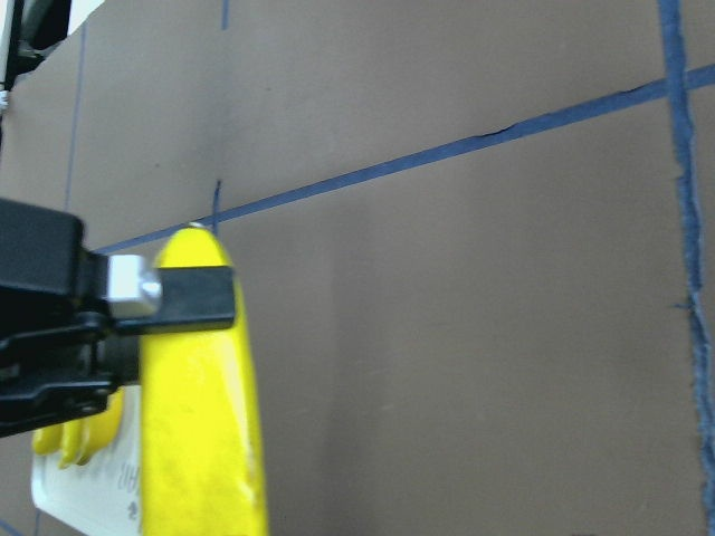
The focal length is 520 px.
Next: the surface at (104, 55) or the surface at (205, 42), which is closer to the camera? The surface at (205, 42).
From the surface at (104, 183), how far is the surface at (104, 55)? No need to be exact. Approx. 181 millimeters.
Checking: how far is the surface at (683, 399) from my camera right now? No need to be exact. Approx. 236 millimeters.
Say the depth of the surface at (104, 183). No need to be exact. Approx. 629 millimeters.
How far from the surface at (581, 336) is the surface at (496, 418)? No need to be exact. Approx. 66 millimeters.
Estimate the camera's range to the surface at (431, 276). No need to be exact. Approx. 327 millimeters.
